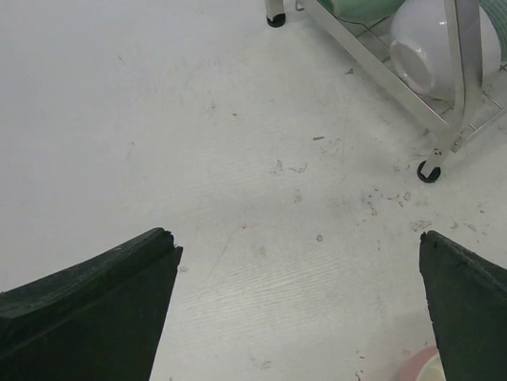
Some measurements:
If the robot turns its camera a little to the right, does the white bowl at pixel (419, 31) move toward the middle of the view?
Yes.
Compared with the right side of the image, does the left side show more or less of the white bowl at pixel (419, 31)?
Less.
